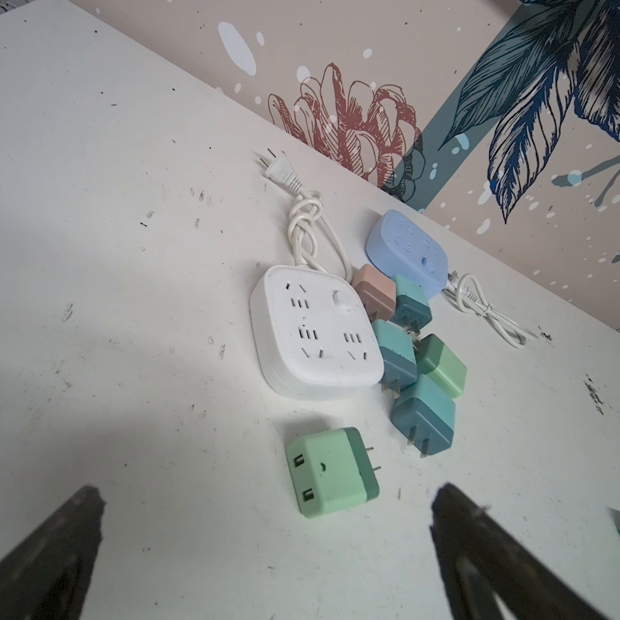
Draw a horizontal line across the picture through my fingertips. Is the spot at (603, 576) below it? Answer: yes
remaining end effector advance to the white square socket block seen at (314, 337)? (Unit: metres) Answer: about 0.151 metres
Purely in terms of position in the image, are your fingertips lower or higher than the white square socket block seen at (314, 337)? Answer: lower
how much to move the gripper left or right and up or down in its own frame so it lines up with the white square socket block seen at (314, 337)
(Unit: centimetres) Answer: 3.8 centimetres right, 4.5 centimetres down
